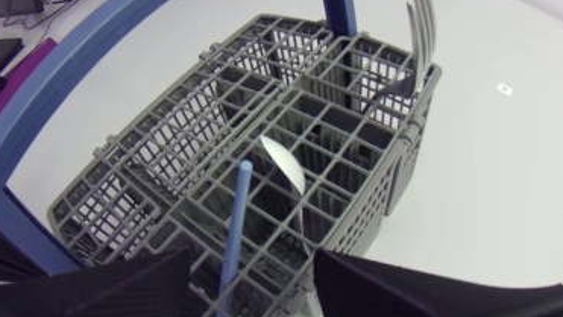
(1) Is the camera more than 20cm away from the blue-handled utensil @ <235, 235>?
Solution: no
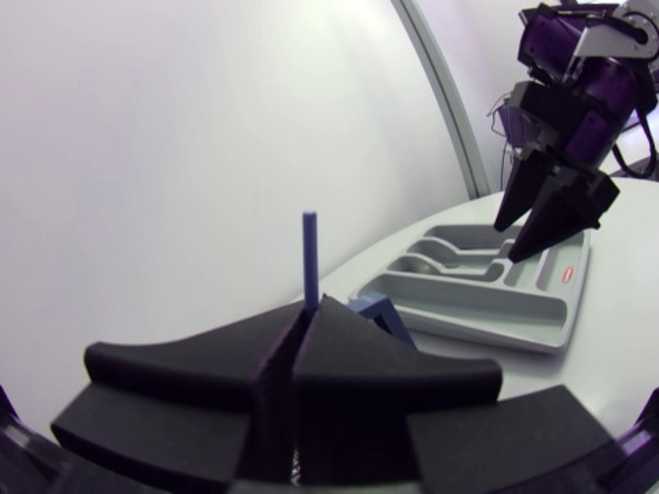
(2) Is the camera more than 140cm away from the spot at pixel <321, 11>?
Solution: no
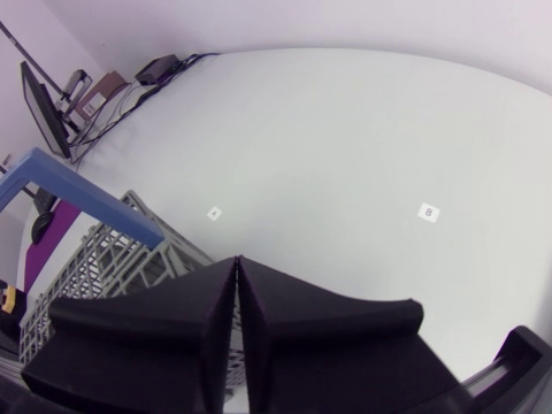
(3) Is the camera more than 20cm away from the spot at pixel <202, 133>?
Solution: yes
